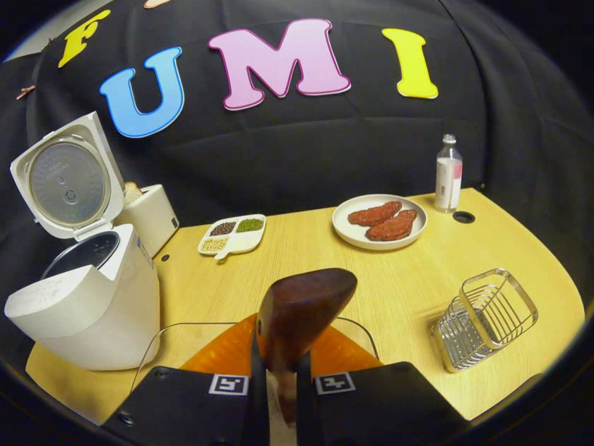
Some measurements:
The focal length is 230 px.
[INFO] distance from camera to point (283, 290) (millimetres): 71
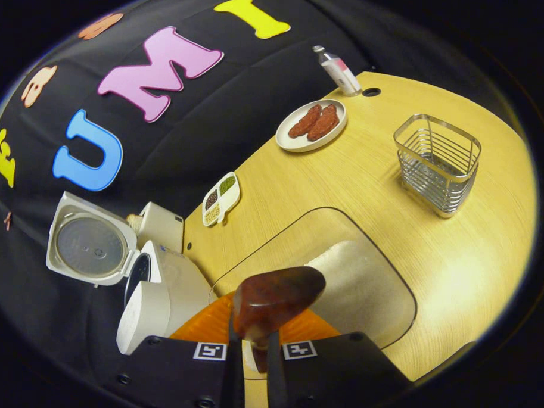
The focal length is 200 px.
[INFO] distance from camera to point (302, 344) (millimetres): 63
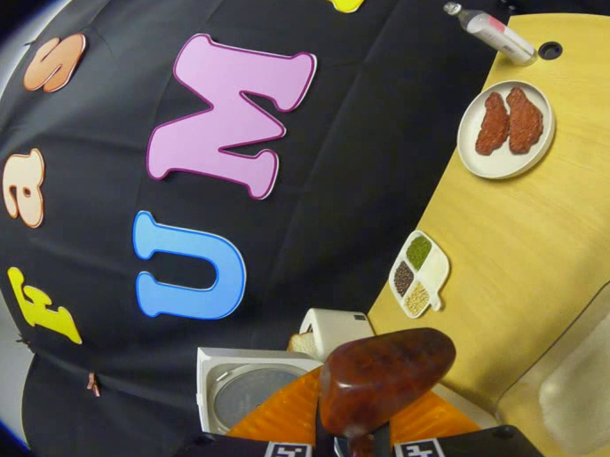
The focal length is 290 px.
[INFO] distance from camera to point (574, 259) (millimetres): 225
